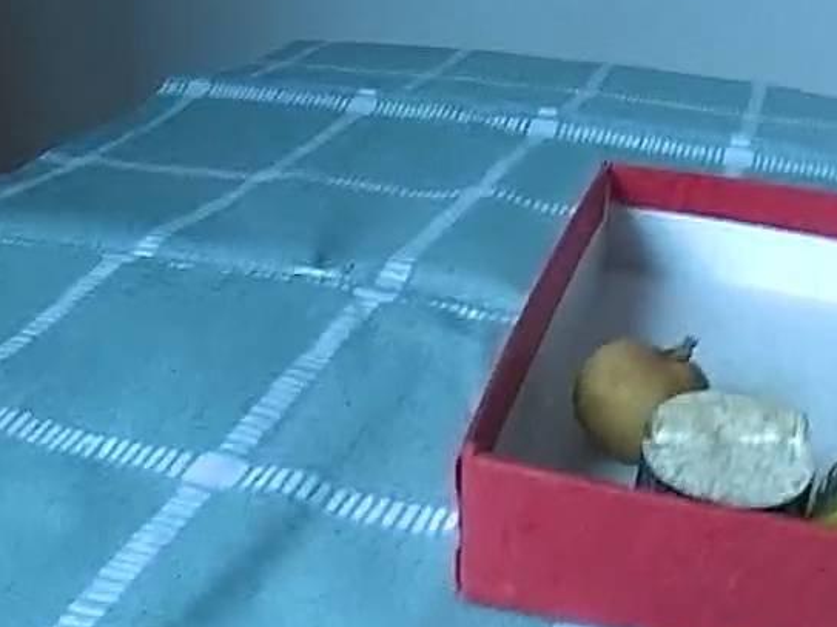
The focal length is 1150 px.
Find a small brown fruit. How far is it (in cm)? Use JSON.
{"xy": [609, 421], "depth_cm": 25.9}
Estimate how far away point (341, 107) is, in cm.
54.2
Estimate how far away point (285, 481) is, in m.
0.26
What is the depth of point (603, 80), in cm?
63.2
